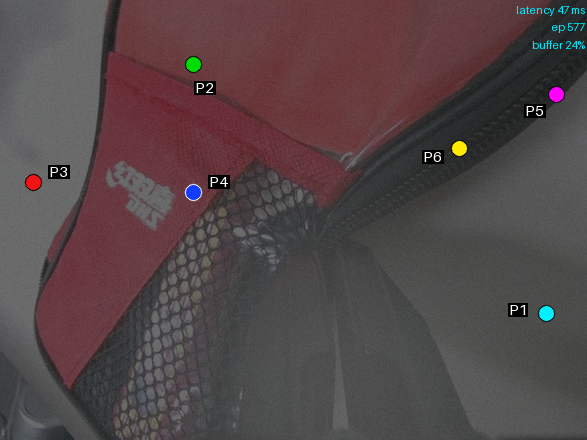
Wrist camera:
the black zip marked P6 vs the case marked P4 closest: The black zip.
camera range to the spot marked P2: 5 in.
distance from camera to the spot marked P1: 3 in.
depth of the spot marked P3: 8 in.
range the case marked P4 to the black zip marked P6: 3 in.
